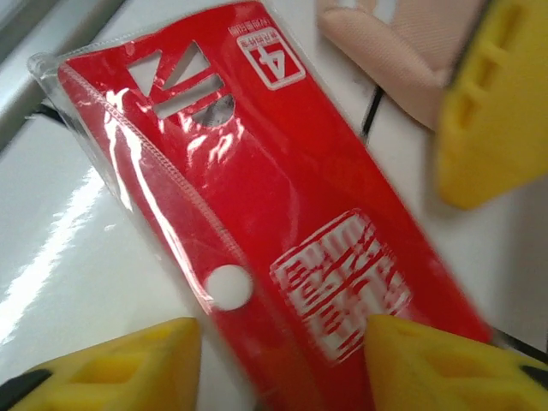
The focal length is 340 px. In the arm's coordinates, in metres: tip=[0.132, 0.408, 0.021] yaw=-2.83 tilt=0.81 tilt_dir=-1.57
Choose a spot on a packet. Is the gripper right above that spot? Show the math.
Packet: at (282, 171)
Going straight down, the gripper lands at: (278, 333)
Error right in the picture ≈ 0.002 m
Error up in the picture ≈ 0.048 m
Picture right, in the arm's axes = (cos(yaw), sin(yaw)) = (cos(-2.83), sin(-2.83)) = (-0.952, -0.307)
Picture up, in the arm's axes = (-sin(yaw), cos(yaw)) = (0.307, -0.952)
Move = error right · picture right + error up · picture up = 0.002 · (-0.952, -0.307) + 0.048 · (0.307, -0.952) = (0.013, -0.046) m
New position = tip + move = (0.132, 0.408) + (0.013, -0.046) = (0.145, 0.362) m
Distance to move = √(0.013² + (-0.046)²) = 0.048 m
Lined up (within 0.02 m)? 0.048 ≥ 0.02, so no
